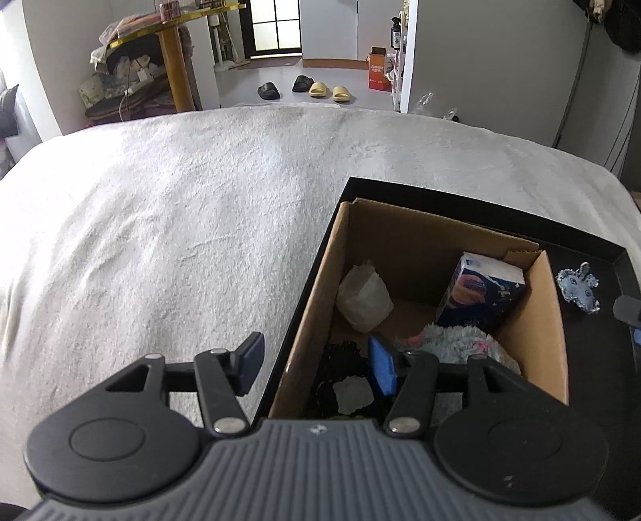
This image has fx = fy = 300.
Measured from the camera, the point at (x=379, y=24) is 65.9 inches away.
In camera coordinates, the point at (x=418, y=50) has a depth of 39.5 inches.
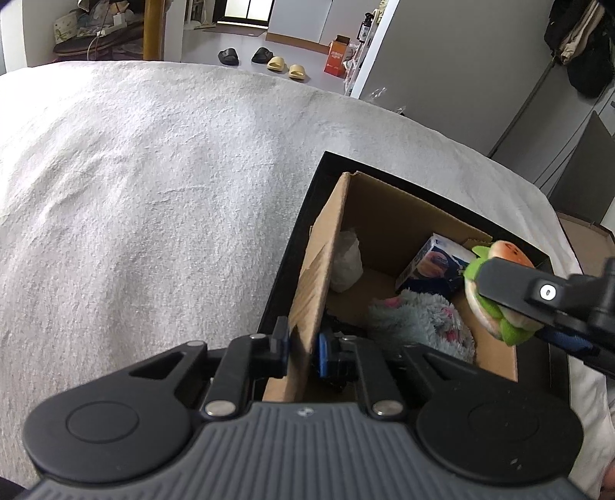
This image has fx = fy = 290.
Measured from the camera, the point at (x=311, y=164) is 14.2 inches away.
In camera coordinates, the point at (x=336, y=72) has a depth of 65.2 inches.
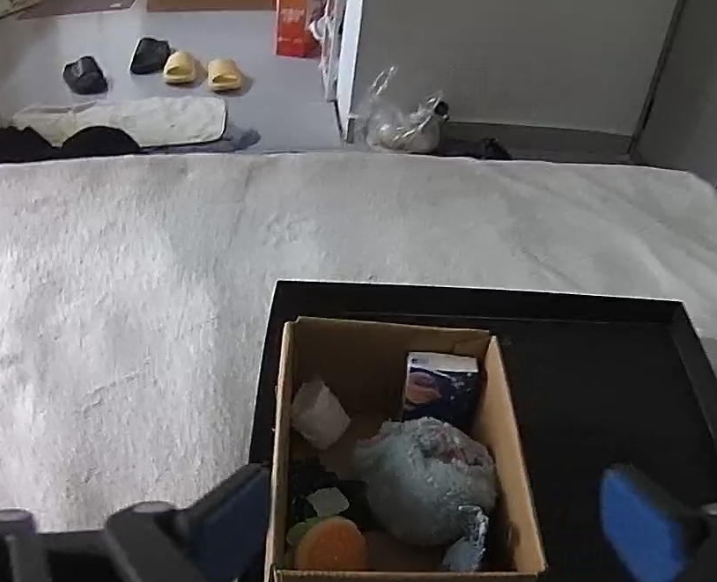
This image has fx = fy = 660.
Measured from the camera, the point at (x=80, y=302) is 23.3 inches away.
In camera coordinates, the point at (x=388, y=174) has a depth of 31.5 inches.
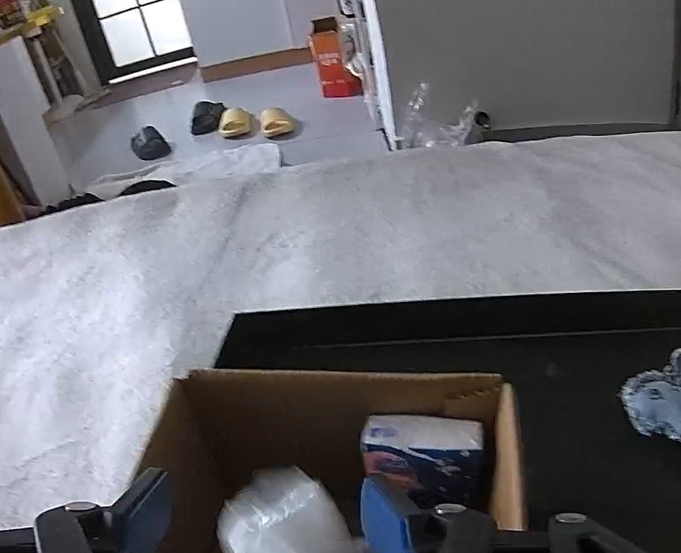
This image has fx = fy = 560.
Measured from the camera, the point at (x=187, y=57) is 111.6 inches away.
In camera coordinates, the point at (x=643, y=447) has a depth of 10.8 inches.
